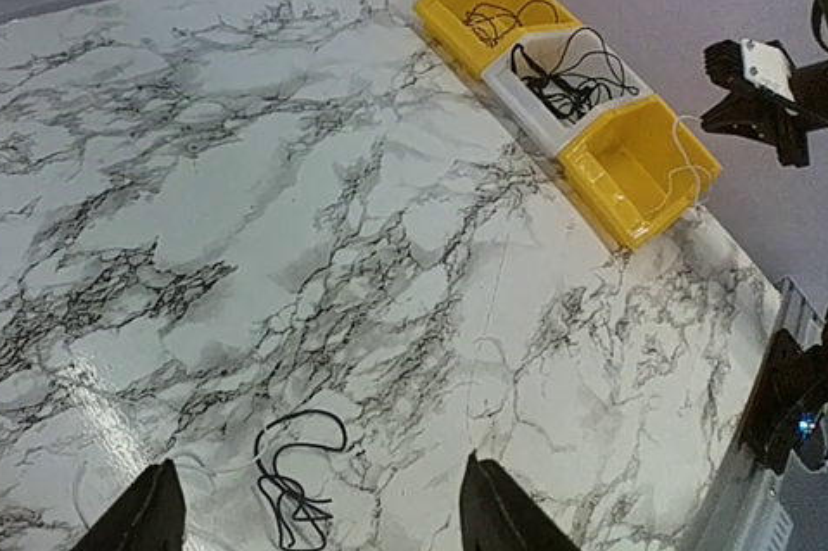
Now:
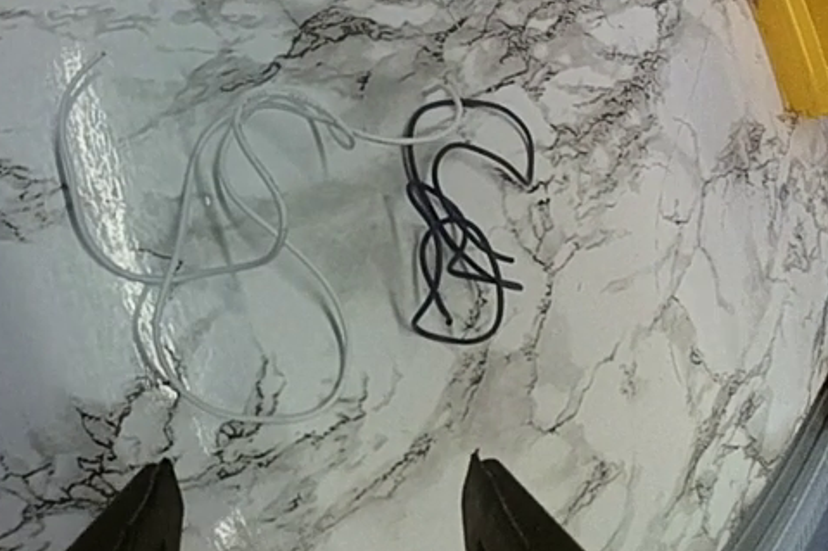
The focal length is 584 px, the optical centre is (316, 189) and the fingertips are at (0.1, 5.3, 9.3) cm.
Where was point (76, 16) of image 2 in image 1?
[67, 443]
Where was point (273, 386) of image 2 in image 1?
out of view
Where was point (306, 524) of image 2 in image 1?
out of view
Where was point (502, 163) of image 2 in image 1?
[319, 446]
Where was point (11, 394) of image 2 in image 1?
out of view
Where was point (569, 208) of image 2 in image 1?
[382, 448]
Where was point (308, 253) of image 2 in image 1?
[216, 528]
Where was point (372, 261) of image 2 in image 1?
[253, 522]
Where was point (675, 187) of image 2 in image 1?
[482, 392]
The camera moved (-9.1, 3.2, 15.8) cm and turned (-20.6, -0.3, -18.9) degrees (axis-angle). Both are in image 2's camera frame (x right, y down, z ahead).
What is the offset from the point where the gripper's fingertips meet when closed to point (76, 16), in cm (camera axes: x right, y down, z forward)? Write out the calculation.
Match in image 1: (67, 443)
Lens distortion: too large to triangulate
Estimated depth ≈ 15.2 cm
Right of the camera ≈ -6.8 cm
Down from the camera ≈ -4.9 cm
From the fingertips = (right, down, depth) - fingertips = (-6.8, -4.9, 15.2) - (0.1, 5.3, 9.3) = (-6.9, -10.2, 5.9) cm
Between the fingers? no
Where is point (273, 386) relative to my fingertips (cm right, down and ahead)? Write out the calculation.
Match in image 1: out of view, so can't triangulate
Estimated depth ≈ 15.4 cm
Right of the camera ≈ -1.2 cm
Down from the camera ≈ 5.4 cm
From the fingertips = (right, down, depth) - fingertips = (-1.2, 5.4, 15.4) - (0.1, 5.3, 9.3) = (-1.3, 0.1, 6.1) cm
Between the fingers? no
